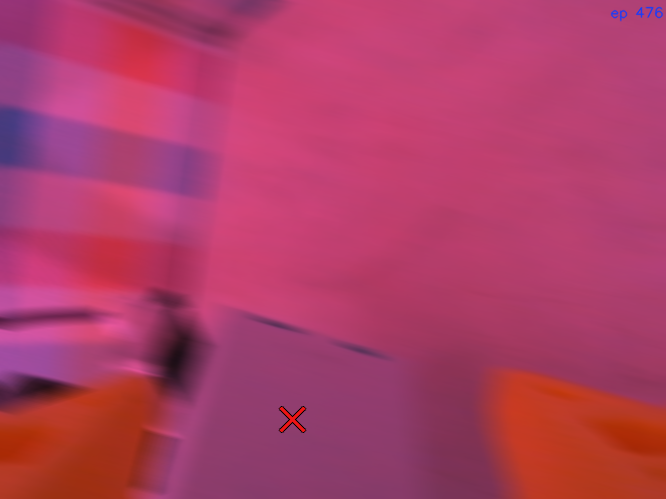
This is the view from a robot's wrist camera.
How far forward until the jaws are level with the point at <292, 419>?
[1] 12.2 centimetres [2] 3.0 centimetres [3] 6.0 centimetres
[3] 6.0 centimetres
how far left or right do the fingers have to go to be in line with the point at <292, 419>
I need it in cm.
1.1 centimetres left
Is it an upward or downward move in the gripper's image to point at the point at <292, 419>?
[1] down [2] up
[1] down
